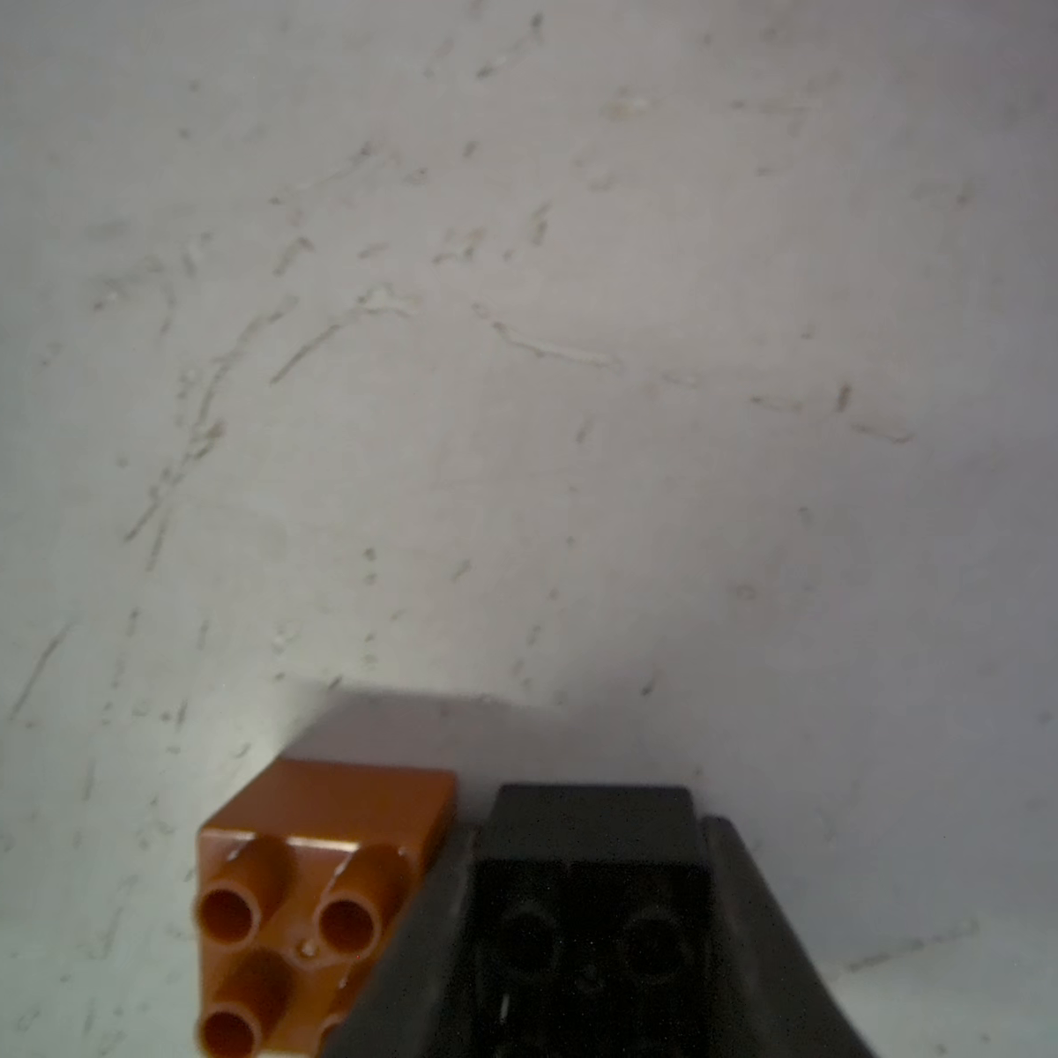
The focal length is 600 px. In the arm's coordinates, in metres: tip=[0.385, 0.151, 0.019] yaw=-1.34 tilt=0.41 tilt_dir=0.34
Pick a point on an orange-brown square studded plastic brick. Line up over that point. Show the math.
Orange-brown square studded plastic brick: pixel (321, 852)
Going straight down, the gripper lands at: (589, 856)
Offset right in the picture ≈ -0.037 m
Offset up in the picture ≈ 0.007 m
Picture right, in the arm's axes = (cos(yaw), sin(yaw)) = (cos(-1.34), sin(-1.34)) = (0.229, -0.973)
Picture up, in the arm's axes = (-sin(yaw), cos(yaw)) = (0.973, 0.229)
Move = offset right * picture right + offset up * picture up = -0.037 * (0.229, -0.973) + 0.007 * (0.973, 0.229) = (-0.002, 0.038) m
New position = tip + move = (0.385, 0.151) + (-0.002, 0.038) = (0.383, 0.189) m
Distance to move = sqrt((-0.002)^2 + 0.038^2) = 0.038 m
Lined up to begin with (within 0.02 m)? 0.038 >= 0.02, so no
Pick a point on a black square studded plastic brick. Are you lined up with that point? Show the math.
Black square studded plastic brick: pixel (592, 871)
Going straight down, the gripper lands at: (589, 856)
Offset right in the picture ≈ 0.001 m
Offset up in the picture ≈ 0.007 m (as if seen from straight overhead; perspective puts the point's pixel below the landing spot)
Picture right, in the arm's axes = (cos(yaw), sin(yaw)) = (cos(-1.34), sin(-1.34)) = (0.229, -0.973)
Picture up, in the arm's axes = (-sin(yaw), cos(yaw)) = (0.973, 0.229)
Move = offset right * picture right + offset up * picture up = 0.001 * (0.229, -0.973) + 0.007 * (0.973, 0.229) = (0.007, 0.001) m
New position = tip + move = (0.385, 0.151) + (0.007, 0.001) = (0.392, 0.152) m
Distance to move = sqrt(0.007^2 + 0.001^2) = 0.007 m
Lined up (within 0.02 m)? 0.007 < 0.02, so yes
